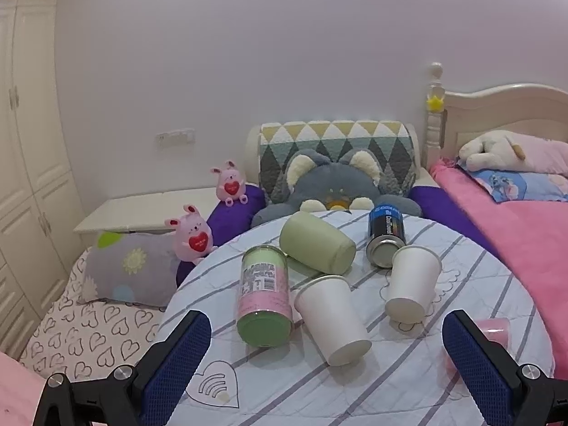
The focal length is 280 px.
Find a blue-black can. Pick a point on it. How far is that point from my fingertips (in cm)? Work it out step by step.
Where the fingertips would meet: pixel (324, 304), depth ~ 13.1 cm
Blue-black can: pixel (387, 239), depth ~ 40.5 cm
Forward = object depth - fingertip depth = 40.5 - 13.1 = 27.4 cm
Right of the fingertips ~ 9.3 cm
Down from the fingertips ~ -2.3 cm
Straight-line distance = sqrt(forward**2 + right**2 + down**2) = sqrt(27.4**2 + 9.3**2 + (-2.3)**2) = 29.0 cm
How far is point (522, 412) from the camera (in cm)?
4.7
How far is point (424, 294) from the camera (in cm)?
31.4
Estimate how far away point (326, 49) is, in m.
1.02
